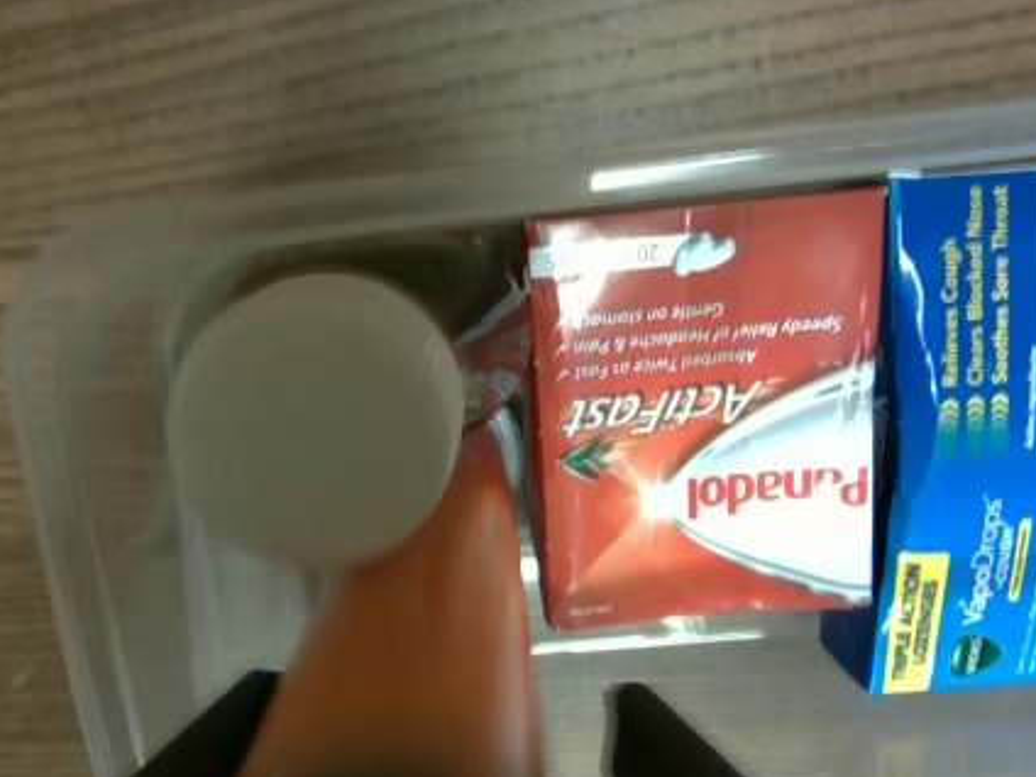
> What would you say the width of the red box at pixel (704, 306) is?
6.9 cm or so.
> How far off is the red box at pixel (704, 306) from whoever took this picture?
Looks like 15.5 cm.
